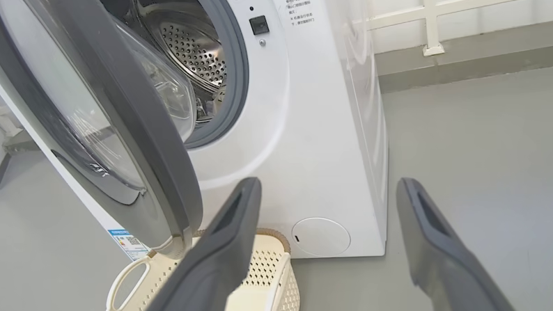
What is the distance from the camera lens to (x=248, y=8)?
0.410 m

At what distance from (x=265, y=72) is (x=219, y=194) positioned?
0.774ft

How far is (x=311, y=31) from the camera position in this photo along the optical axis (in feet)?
1.268

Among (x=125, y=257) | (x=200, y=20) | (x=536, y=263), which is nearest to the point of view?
(x=536, y=263)

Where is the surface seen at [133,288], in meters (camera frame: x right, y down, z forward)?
(-0.228, 0.213, 0.595)

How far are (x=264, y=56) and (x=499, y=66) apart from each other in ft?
2.828

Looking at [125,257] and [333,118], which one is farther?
[125,257]

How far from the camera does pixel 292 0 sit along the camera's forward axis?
0.373 meters

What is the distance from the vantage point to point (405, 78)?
3.265ft

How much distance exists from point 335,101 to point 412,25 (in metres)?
0.737

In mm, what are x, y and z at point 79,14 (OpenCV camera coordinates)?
(-130, -94, 236)

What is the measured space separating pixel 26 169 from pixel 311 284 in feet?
5.185

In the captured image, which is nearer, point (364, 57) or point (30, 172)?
point (364, 57)

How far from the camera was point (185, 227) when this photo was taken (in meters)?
0.324

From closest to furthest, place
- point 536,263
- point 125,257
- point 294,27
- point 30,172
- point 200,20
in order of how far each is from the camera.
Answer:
point 294,27 < point 536,263 < point 200,20 < point 125,257 < point 30,172

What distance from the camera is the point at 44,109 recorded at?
563 mm

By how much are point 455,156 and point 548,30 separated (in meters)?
0.606

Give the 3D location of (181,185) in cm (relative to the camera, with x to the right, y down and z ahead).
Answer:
(-7.7, 2.4, 29.7)

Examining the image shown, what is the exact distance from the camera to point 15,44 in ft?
1.654

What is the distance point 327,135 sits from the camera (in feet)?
1.524

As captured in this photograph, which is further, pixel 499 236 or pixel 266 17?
pixel 499 236

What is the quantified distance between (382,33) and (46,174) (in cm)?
142.9

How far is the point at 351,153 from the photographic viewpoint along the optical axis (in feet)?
1.552
